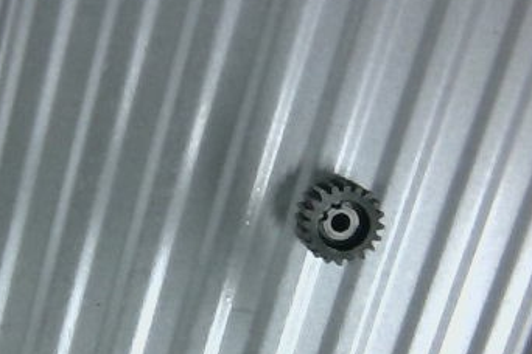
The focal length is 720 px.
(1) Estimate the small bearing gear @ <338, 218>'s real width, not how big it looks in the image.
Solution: I'd say 2.1 cm.
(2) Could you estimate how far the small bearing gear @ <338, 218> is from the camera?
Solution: The depth is 18.9 cm.
